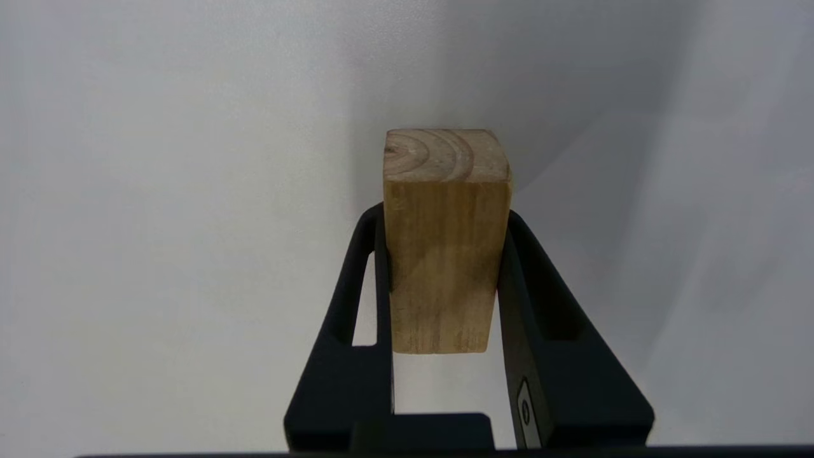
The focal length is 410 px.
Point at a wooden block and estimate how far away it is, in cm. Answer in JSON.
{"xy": [448, 173], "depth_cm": 9.5}
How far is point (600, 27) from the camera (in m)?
0.101
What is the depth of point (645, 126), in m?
0.111
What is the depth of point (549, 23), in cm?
10.2
